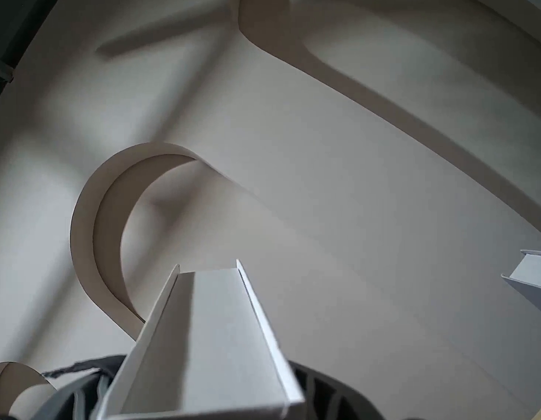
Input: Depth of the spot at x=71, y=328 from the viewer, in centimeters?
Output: 146.5 cm.
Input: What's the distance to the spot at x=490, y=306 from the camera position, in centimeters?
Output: 125.0 cm.
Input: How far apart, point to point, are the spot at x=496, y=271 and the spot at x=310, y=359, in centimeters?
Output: 77.4 cm.
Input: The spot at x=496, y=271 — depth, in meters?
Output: 1.261 m.
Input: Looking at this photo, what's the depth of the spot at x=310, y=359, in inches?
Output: 58.6 in.
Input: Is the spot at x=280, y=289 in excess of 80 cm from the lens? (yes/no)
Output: Yes.
